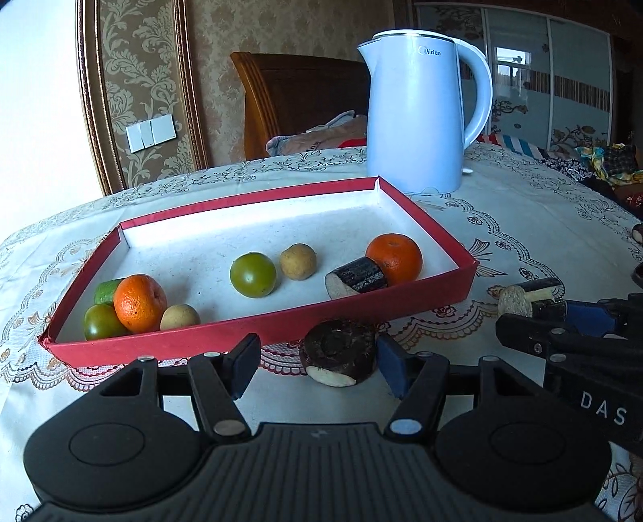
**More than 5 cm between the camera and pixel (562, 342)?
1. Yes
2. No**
1. Yes

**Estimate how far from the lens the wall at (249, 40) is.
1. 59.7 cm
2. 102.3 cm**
2. 102.3 cm

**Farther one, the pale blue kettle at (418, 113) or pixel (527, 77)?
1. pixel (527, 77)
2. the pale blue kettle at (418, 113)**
1. pixel (527, 77)

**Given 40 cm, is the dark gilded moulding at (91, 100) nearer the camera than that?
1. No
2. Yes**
1. No

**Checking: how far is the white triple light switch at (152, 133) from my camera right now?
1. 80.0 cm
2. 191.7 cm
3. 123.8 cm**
1. 80.0 cm

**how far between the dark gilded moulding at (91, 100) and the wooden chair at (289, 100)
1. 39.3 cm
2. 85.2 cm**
2. 85.2 cm

